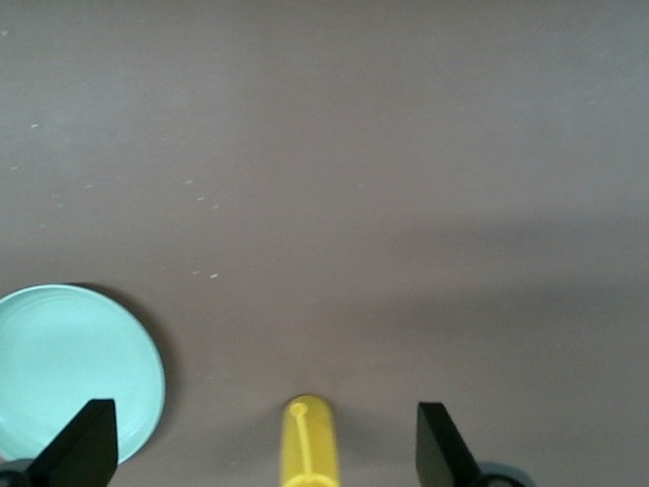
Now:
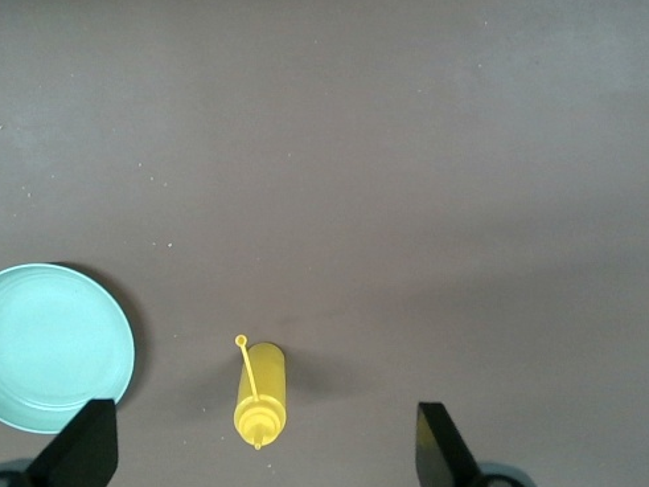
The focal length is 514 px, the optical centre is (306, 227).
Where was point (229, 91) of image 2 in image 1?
[299, 107]
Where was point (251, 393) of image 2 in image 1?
[303, 471]
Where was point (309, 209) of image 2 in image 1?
[377, 249]
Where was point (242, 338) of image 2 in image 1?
[299, 405]
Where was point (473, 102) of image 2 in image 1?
[579, 143]
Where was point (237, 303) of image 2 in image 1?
[283, 348]
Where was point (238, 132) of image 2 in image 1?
[304, 155]
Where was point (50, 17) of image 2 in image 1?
[103, 6]
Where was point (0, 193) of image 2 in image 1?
[28, 200]
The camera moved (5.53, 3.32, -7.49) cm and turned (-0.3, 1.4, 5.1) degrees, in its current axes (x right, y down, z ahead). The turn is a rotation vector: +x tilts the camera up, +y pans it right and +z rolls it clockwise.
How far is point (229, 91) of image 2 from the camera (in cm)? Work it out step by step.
In image 1: (299, 107)
Lens distortion: small
Without the rotation = (299, 107) rotated by (0.3, -1.4, -5.1) degrees = (276, 106)
Disparity in x = 276 - 229 = 47 px
Pixels from centre = 276 - 306 = -30 px
Depth = (focal length * move right - pixels from centre * move ahead) / disparity = (514 * 5.53 - (-30) * (-7.49)) / 47 = (2842.42 - 224.7) / 47 = 2617.72 / 47 = 55.7 cm
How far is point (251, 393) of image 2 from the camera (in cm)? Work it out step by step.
In image 1: (303, 471)
Lens distortion: small
Without the rotation = (303, 471) rotated by (0.3, -1.4, -5.1) degrees = (312, 468)
Disparity in y = 468 - 393 = 75 px
Pixels from centre = 468 - 227 = 241 px
Depth = (focal length * move down - pixels from centre * move ahead) / disparity = (514 * 3.32 - 241 * (-7.49)) / 75 = (1706.48 - (-1805.09)) / 75 = 3511.57 / 75 = 46.8 cm
